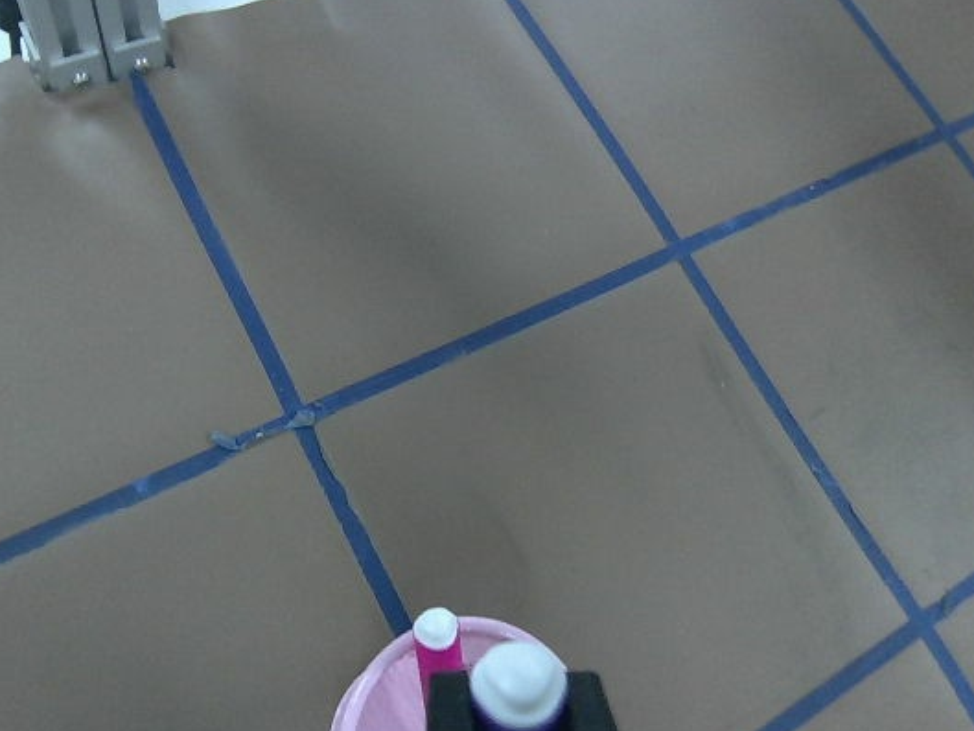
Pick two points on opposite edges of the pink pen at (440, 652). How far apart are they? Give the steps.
Physical size ~ 1.5 cm
Edge pixels: (417, 656), (461, 649)
Apparent size = sqrt((461 - 417)**2 + (656 - 649)**2) = 45 px
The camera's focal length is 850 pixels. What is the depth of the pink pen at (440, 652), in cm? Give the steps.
Depth = focal length * physical size / apparent size = 850 * 1.5 / 45 = 28.3 cm
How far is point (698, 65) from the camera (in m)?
0.550
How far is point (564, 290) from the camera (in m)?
0.474
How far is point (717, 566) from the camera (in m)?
0.436
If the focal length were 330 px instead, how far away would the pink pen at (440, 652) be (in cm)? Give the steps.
Depth = focal length * physical size / apparent size = 330 * 1.5 / 45 = 11.0 cm
